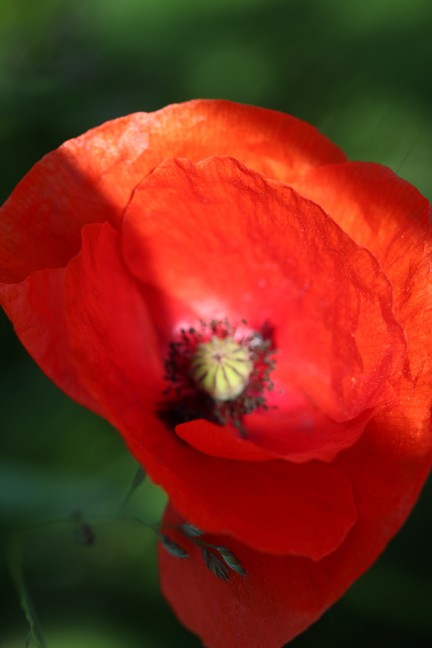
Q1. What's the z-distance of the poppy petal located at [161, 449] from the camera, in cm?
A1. 10.3 centimeters.

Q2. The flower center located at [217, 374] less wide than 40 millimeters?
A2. Yep.

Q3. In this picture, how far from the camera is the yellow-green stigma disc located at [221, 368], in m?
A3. 0.118 meters.

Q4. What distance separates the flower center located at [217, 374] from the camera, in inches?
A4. 4.7 inches.

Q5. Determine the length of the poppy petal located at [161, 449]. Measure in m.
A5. 0.045 meters.

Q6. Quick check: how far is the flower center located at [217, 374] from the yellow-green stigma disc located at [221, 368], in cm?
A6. 0.1 centimeters.

